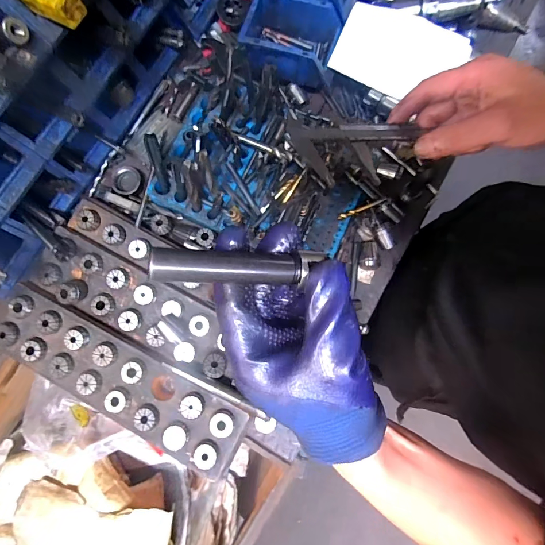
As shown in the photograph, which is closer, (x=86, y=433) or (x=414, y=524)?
(x=414, y=524)

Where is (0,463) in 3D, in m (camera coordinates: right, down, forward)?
(-0.572, 0.399, 0.704)

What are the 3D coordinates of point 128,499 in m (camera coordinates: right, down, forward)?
(-0.284, 0.444, 0.674)

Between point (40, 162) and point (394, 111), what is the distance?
0.436 meters

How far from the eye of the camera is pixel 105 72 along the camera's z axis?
446 mm

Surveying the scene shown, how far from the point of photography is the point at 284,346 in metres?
0.229

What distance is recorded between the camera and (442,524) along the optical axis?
0.254 m

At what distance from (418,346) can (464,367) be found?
0.343 ft

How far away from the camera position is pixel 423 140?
0.963 ft

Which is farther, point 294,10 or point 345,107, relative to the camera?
point 345,107

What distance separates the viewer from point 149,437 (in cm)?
44.2

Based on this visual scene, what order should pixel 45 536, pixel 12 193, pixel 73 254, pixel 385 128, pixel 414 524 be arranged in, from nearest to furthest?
pixel 414 524, pixel 385 128, pixel 12 193, pixel 73 254, pixel 45 536

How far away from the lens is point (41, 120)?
0.452 meters

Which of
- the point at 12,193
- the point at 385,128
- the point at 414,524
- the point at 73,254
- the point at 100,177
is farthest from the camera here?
the point at 100,177

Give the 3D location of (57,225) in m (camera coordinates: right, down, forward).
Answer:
(-0.315, -0.069, 0.479)

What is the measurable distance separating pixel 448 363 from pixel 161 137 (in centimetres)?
52.2

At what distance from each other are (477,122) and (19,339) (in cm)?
57.6

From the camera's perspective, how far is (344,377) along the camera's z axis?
203mm

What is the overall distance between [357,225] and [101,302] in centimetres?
40.5

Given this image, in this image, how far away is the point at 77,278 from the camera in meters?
0.477

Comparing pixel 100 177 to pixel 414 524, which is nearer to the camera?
pixel 414 524

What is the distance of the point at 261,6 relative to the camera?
1.675ft

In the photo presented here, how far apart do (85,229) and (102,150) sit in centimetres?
14.1
